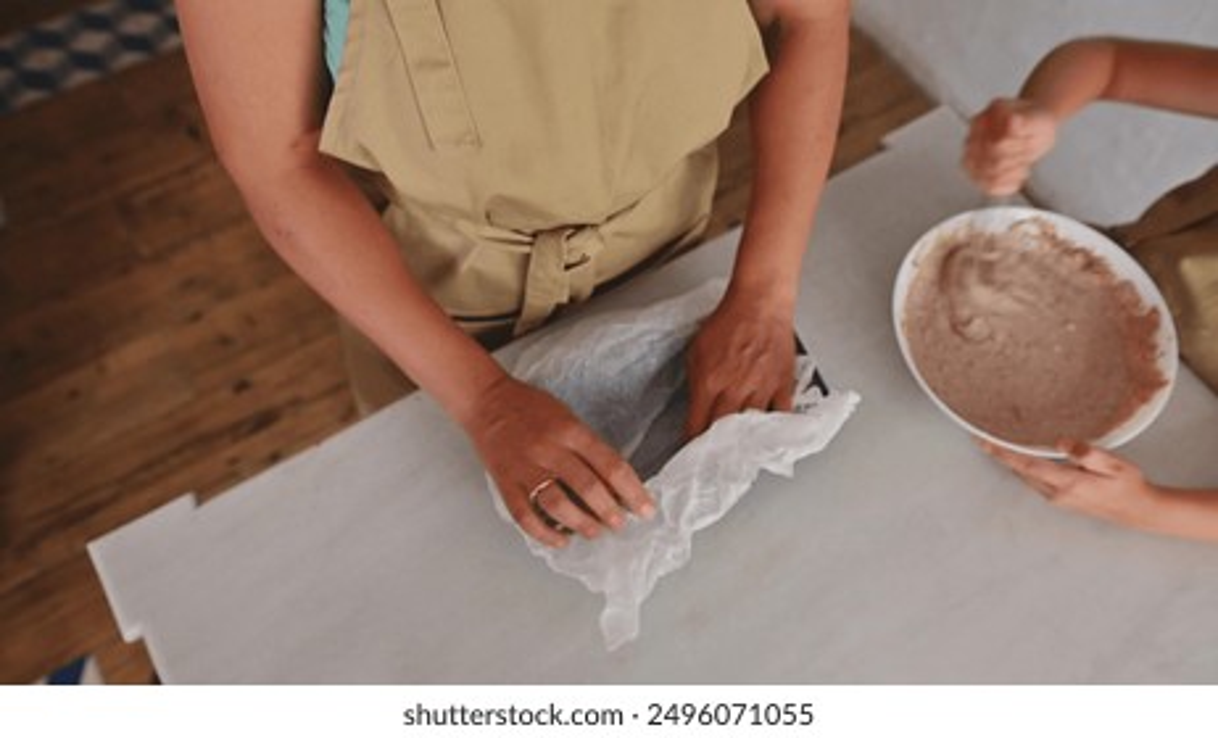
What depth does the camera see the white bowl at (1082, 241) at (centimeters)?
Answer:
132.8 centimeters
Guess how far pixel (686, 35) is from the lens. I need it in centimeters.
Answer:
115.9 centimeters
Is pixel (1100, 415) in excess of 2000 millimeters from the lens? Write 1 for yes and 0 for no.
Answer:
0
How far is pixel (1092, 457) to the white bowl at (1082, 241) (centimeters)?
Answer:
22.1 centimeters
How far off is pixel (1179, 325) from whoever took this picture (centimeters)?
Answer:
131.3 centimeters
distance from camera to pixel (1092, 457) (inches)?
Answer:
47.3 inches
